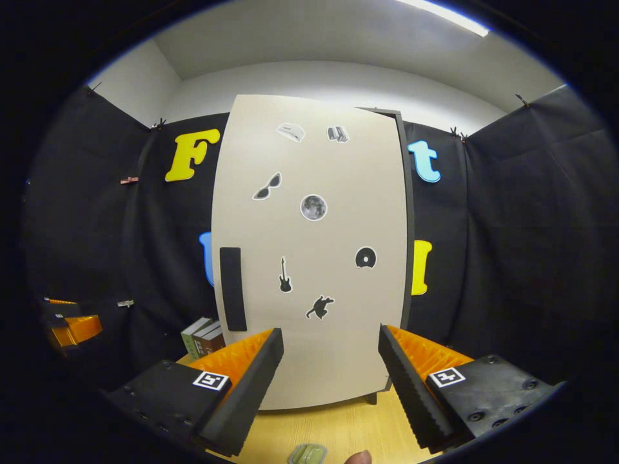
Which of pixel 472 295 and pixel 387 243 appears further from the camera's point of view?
pixel 472 295

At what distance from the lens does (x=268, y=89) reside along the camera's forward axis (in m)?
0.802

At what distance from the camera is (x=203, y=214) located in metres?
0.697

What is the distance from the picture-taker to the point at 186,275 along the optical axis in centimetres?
66.9

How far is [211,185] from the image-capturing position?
27.68 inches

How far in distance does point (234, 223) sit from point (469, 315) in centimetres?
120.8

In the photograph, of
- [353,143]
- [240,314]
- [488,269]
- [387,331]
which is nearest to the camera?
[387,331]

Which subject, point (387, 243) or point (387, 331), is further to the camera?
point (387, 243)

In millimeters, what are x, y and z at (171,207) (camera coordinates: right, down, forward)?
(-542, -112, 672)

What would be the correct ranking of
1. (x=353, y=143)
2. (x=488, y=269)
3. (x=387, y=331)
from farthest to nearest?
(x=488, y=269), (x=353, y=143), (x=387, y=331)

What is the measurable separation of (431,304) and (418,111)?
1.299 metres

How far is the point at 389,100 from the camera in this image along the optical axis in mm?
937

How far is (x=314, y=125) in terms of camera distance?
341mm

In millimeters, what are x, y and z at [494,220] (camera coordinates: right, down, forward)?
(896, -71, 703)

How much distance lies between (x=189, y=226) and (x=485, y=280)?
1.374 metres

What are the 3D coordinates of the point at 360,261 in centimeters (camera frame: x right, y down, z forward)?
(9.0, 5.8, 35.0)

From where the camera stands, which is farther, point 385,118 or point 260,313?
point 385,118

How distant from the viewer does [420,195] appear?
2.925 feet

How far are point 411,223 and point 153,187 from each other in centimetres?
91.7

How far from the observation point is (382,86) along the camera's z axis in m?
0.930

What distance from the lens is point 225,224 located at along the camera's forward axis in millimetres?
305

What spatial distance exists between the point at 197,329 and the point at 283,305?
395 mm

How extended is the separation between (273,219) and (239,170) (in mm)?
109
